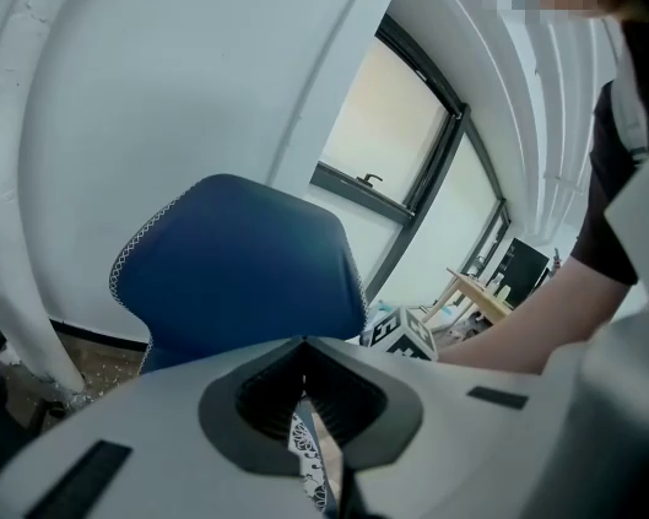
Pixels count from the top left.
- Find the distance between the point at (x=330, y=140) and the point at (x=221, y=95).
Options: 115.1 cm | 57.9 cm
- 57.9 cm
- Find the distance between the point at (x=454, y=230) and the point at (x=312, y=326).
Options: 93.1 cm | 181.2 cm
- 181.2 cm
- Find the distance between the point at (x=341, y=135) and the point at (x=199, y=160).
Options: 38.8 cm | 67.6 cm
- 67.6 cm
